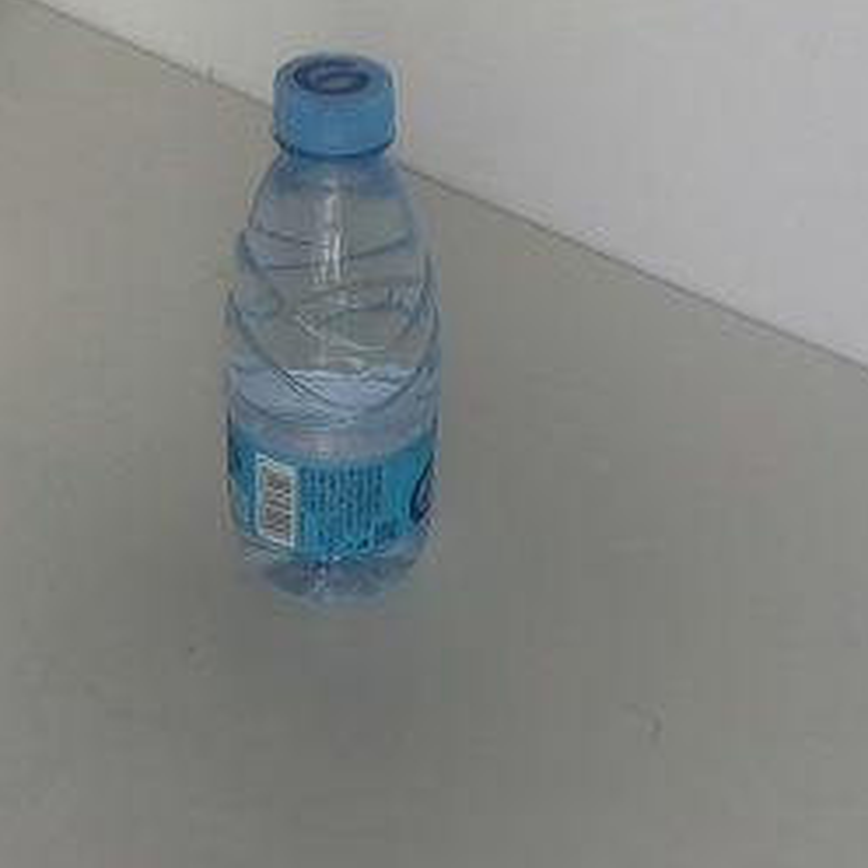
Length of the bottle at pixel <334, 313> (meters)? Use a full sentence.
The estimate for the length of the bottle at pixel <334, 313> is 0.167 m.

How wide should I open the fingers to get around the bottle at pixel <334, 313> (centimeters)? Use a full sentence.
The real-world width of the bottle at pixel <334, 313> is close to 6.3 cm.

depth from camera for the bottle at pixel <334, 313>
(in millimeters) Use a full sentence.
The bottle at pixel <334, 313> sits 449 mm from the camera.

